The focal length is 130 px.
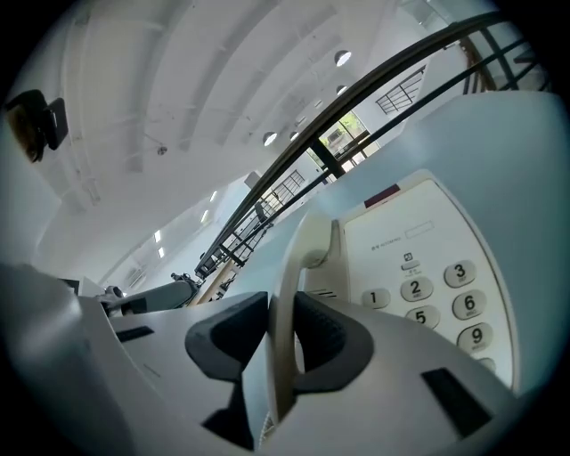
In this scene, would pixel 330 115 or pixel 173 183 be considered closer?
pixel 330 115

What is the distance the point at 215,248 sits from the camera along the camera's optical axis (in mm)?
1606

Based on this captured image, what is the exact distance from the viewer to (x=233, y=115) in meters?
3.62

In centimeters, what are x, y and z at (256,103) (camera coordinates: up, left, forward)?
(429.3, 100.2, 374.6)

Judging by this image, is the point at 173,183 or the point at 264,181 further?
the point at 173,183

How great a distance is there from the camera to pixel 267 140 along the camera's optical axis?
153.92 inches

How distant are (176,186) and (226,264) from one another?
329.5 cm

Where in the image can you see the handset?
[297, 266]

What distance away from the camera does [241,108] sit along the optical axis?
356.0cm

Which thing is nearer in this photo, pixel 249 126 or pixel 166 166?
pixel 166 166

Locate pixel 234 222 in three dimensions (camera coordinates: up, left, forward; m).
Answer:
(0.025, 0.442, 1.154)

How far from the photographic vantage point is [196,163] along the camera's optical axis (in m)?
3.62

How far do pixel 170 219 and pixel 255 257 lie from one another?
343.7cm

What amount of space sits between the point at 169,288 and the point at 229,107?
16.703 feet

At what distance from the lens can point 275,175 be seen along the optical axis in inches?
31.14

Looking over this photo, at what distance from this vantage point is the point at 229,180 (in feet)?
14.86

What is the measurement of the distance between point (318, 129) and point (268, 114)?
5776 millimetres

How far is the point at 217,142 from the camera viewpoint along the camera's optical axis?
13.696 feet
